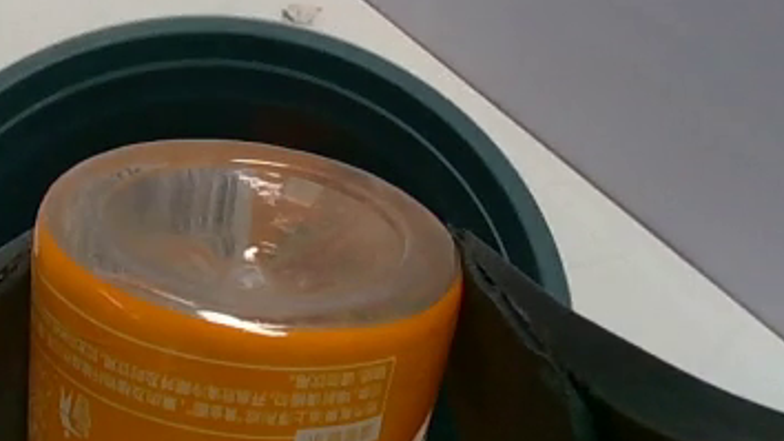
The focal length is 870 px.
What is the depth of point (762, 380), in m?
0.528
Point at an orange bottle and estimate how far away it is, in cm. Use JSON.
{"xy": [246, 306], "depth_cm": 10.4}
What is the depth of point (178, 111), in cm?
34.9
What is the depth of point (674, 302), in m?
0.555
